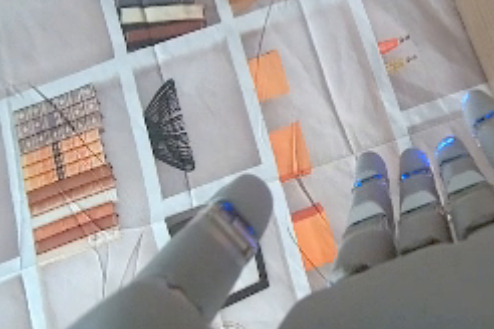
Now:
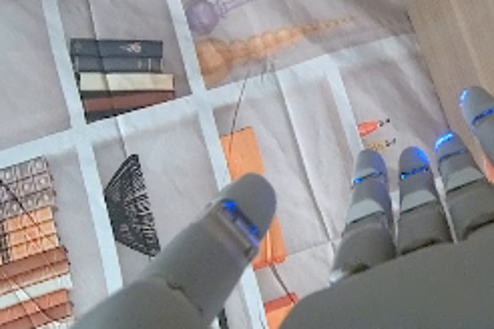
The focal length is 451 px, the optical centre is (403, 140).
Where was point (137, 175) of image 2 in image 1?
[173, 98]
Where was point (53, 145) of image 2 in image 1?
[99, 73]
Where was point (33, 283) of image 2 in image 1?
[83, 197]
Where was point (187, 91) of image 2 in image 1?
[217, 19]
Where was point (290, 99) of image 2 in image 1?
[312, 21]
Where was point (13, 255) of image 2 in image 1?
[66, 172]
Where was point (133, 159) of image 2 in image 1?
[169, 83]
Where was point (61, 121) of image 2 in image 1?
[106, 52]
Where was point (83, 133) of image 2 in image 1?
[125, 61]
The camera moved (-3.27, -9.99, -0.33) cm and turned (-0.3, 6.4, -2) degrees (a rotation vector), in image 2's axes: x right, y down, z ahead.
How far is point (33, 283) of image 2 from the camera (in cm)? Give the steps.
In image 1: (83, 197)
Lens distortion: small, but non-square pixels can throw off triangulation
Estimated depth ≈ 49.3 cm
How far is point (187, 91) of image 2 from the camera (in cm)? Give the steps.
In image 1: (217, 19)
Lens distortion: small, but non-square pixels can throw off triangulation
Estimated depth ≈ 54.9 cm
